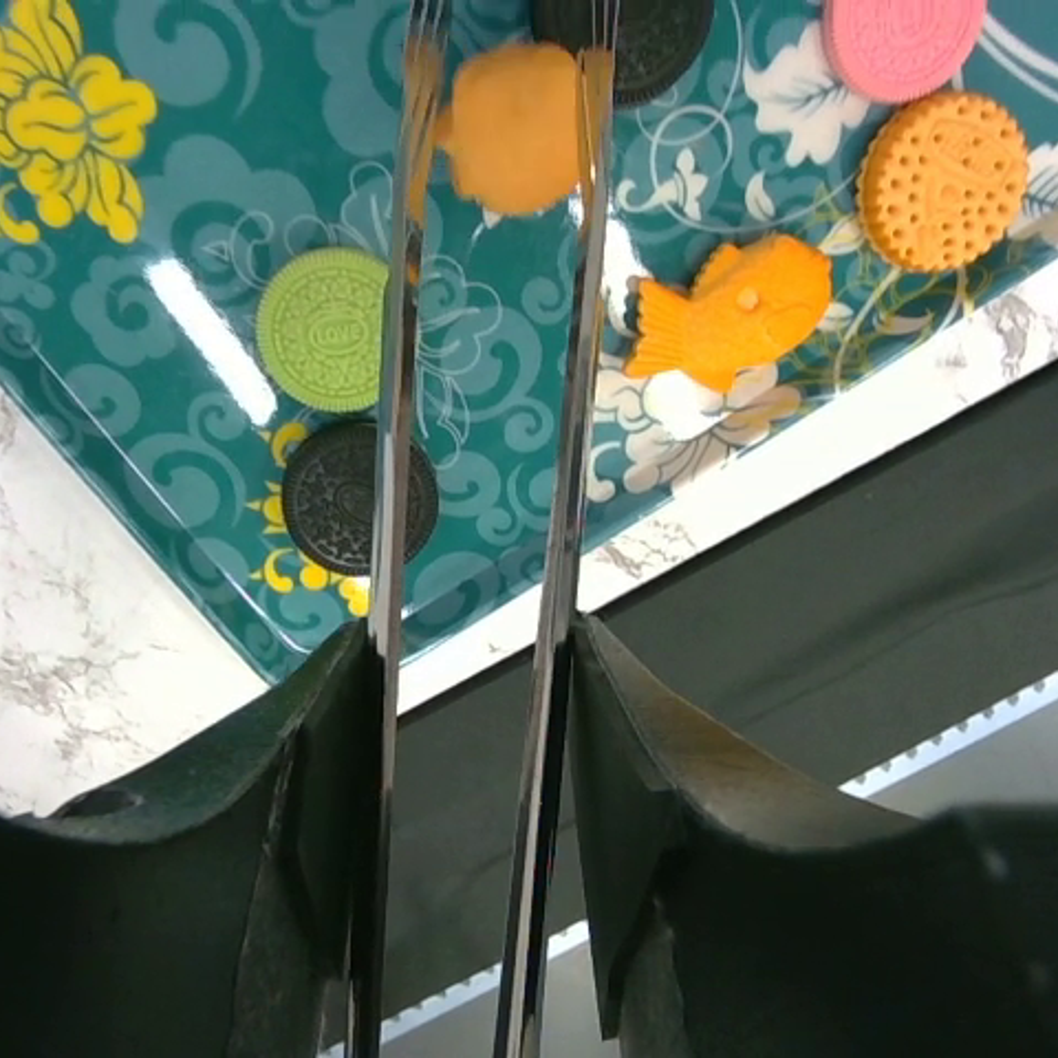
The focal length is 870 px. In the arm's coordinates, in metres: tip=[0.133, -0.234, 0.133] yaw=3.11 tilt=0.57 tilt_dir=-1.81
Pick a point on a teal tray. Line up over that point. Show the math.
Teal tray: at (93, 177)
Where the gripper would land: (419, 480)
Gap right in the picture ≈ -0.083 m
Gap up in the picture ≈ 0.082 m
Picture right, in the arm's axes = (cos(yaw), sin(yaw)) = (cos(3.11), sin(3.11)) = (-1.000, 0.032)
Picture up, in the arm's axes = (-sin(yaw), cos(yaw)) = (-0.032, -1.000)
Move = gap right * picture right + gap up * picture up = -0.083 * (-1.000, 0.032) + 0.082 * (-0.032, -1.000) = (0.080, -0.085) m
New position = tip + move = (0.133, -0.234) + (0.080, -0.085) = (0.213, -0.319) m
Distance to move = sqrt(0.080^2 + (-0.085)^2) = 0.117 m
Lined up before moving (within 0.02 m)? 0.117 >= 0.02, so no
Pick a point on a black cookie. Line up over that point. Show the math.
Black cookie: at (327, 483)
Where the gripper would land: (419, 480)
Gap right in the picture ≈ -0.027 m
Gap up in the picture ≈ 0.000 m
Picture right, in the arm's axes = (cos(yaw), sin(yaw)) = (cos(3.11), sin(3.11)) = (-1.000, 0.032)
Picture up, in the arm's axes = (-sin(yaw), cos(yaw)) = (-0.032, -1.000)
Move = gap right * picture right + gap up * picture up = -0.027 * (-1.000, 0.032) + 0.000 * (-0.032, -1.000) = (0.027, -0.001) m
New position = tip + move = (0.133, -0.234) + (0.027, -0.001) = (0.160, -0.235) m
Distance to move = sqrt(0.027^2 + (-0.001)^2) = 0.027 m
Lined up before moving (within 0.02 m)? 0.027 >= 0.02, so no
